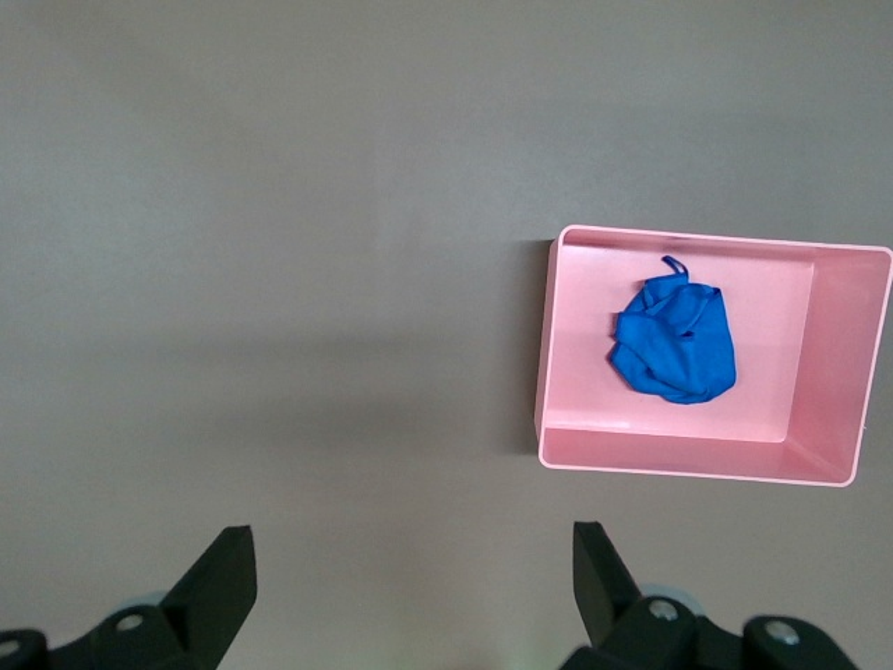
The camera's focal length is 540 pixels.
The camera sees the cloth at a depth of 580 mm.
In camera coordinates, the bin has a depth of 567 mm.
The width across the cloth works out to 143 mm.
